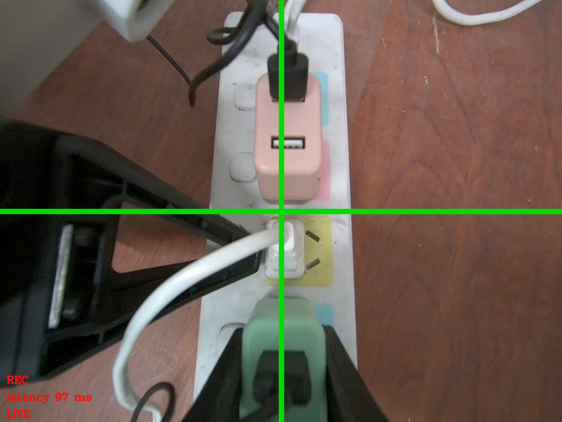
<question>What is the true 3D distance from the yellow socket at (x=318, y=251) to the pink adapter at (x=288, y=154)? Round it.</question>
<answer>~5 cm</answer>
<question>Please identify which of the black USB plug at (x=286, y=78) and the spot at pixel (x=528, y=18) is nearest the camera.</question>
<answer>the black USB plug at (x=286, y=78)</answer>
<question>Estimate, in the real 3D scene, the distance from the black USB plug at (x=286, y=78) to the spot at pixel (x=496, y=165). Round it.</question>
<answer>~17 cm</answer>
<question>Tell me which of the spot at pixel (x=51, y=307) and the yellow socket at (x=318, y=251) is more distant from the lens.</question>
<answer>the yellow socket at (x=318, y=251)</answer>
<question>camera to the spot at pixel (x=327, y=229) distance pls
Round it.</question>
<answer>~13 cm</answer>
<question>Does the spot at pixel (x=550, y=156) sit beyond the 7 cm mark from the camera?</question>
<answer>yep</answer>
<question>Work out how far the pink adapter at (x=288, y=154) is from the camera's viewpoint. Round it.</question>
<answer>~9 cm</answer>
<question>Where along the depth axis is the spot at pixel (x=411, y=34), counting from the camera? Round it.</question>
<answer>~18 cm</answer>
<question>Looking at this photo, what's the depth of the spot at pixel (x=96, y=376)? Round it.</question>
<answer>~14 cm</answer>
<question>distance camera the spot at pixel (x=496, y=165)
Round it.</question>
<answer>~16 cm</answer>
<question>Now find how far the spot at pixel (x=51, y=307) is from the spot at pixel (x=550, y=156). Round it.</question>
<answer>~28 cm</answer>
